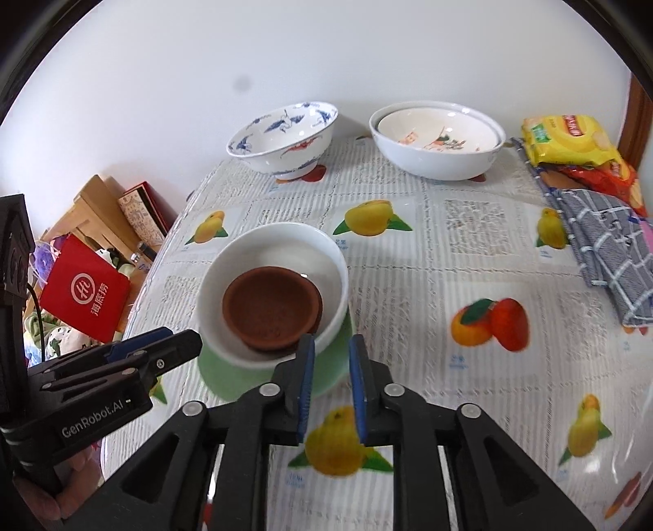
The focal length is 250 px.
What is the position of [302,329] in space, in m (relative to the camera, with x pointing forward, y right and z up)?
(0.171, -0.020, -0.035)

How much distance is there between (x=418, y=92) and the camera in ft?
1.078

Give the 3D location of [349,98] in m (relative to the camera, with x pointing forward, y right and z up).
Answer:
(0.363, 0.030, 0.318)

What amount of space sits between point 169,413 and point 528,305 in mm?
397

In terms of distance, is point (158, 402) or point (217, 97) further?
point (217, 97)

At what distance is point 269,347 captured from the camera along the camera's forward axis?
16.0cm

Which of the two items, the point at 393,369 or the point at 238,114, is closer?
the point at 393,369

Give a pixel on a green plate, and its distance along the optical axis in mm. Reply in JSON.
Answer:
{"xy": [225, 374], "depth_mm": 197}

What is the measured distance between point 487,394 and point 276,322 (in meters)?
0.184

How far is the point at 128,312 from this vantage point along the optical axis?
56.7 centimetres

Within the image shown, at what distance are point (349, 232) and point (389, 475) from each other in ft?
0.807

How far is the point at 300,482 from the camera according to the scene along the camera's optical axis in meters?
0.157

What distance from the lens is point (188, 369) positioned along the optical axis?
0.235 m

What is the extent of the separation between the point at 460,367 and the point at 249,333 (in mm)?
171

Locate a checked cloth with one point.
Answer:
(604, 245)

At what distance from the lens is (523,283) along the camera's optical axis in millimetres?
205

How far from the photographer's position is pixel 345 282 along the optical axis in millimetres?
169

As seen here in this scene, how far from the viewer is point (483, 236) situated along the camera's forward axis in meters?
0.245

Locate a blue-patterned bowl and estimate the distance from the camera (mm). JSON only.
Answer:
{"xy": [282, 135], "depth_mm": 399}

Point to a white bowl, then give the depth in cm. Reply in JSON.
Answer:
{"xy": [261, 249], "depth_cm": 21.3}

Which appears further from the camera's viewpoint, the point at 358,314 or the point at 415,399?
the point at 358,314
